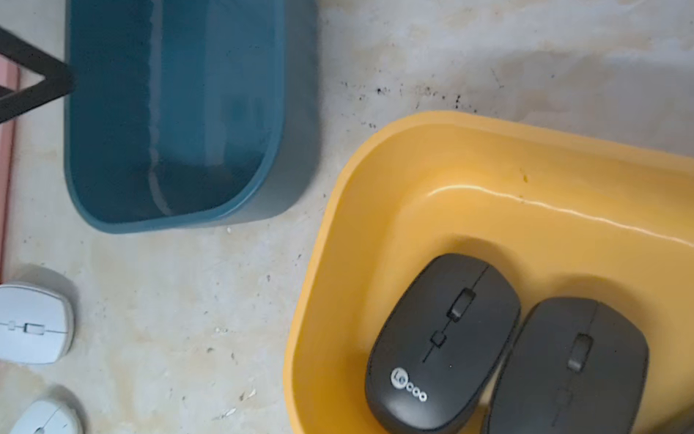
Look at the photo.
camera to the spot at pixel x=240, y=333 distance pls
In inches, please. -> 12.5 inches
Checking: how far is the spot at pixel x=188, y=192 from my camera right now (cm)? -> 34.7 centimetres
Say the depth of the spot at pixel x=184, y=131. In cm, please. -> 35.3 centimetres
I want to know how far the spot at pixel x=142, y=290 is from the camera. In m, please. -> 0.358 metres
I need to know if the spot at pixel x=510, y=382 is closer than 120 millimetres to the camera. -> No
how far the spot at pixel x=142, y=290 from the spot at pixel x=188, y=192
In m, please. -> 0.077 metres
